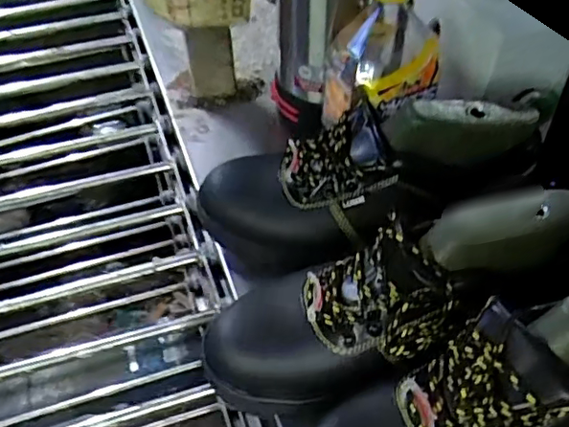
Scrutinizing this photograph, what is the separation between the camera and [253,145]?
0.676 metres

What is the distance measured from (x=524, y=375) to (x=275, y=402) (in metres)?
0.168

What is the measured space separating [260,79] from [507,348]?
0.488 metres

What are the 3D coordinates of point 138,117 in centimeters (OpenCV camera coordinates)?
(-31.2, -20.5, 129.7)

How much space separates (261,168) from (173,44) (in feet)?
1.001

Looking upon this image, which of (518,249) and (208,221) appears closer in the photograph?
(518,249)

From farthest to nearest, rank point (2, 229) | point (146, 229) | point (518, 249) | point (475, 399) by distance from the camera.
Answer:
point (2, 229), point (146, 229), point (518, 249), point (475, 399)

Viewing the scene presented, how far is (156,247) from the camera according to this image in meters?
1.100

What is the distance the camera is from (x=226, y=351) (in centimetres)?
41.9

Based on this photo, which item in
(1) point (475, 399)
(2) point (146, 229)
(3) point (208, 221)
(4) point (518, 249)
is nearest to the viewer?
(1) point (475, 399)

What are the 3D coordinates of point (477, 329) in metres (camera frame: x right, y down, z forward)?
(0.116, 0.070, 0.366)

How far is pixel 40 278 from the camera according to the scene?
1.058 meters

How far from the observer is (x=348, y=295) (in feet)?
1.358

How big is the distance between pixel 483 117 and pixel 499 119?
0.49 inches

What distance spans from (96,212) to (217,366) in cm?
81.4

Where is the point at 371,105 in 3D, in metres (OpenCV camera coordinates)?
(0.075, -0.093, 0.526)

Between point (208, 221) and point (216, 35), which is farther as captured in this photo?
point (216, 35)

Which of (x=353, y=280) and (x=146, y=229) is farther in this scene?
(x=146, y=229)

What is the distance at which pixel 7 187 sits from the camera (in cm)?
120.7

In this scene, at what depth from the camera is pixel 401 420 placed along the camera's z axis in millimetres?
383

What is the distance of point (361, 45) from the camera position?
530 mm

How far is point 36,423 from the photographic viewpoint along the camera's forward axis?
2.736ft

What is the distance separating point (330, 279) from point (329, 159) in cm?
10.2
